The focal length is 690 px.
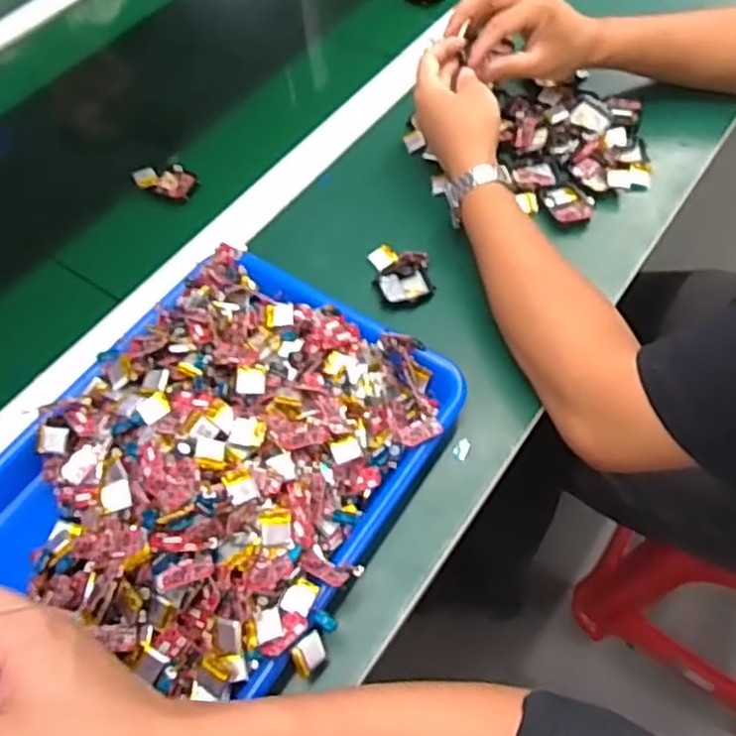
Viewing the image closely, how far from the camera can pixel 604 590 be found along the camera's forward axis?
1.044 meters

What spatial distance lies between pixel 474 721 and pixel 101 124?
3.947 ft

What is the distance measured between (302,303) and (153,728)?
0.319 meters

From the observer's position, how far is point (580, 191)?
619 mm

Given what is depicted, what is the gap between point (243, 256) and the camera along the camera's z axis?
57.1 centimetres

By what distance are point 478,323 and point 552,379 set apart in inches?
3.95

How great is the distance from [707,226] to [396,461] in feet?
3.297

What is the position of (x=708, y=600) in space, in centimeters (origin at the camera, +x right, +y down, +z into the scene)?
(52.3, 35.7, 105.7)

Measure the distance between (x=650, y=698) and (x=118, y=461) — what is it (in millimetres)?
908

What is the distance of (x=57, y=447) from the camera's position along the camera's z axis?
18.95 inches

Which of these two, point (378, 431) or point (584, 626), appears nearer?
point (378, 431)

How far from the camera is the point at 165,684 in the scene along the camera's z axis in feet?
1.313

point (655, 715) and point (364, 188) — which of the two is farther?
point (655, 715)

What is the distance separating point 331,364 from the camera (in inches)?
20.76

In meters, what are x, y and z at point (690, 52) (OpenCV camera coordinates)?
(0.297, -0.291, 0.634)

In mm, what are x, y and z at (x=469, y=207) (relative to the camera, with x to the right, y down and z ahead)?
(82, -129, 553)

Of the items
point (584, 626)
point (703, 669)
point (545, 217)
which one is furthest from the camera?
point (584, 626)

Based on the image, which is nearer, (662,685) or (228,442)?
(228,442)

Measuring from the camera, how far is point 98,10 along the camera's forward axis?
4.333 feet

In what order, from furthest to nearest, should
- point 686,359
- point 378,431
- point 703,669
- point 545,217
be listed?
point 703,669, point 545,217, point 378,431, point 686,359

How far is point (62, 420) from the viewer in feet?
1.589

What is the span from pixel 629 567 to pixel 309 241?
2.208 ft

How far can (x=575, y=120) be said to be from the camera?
0.663 m
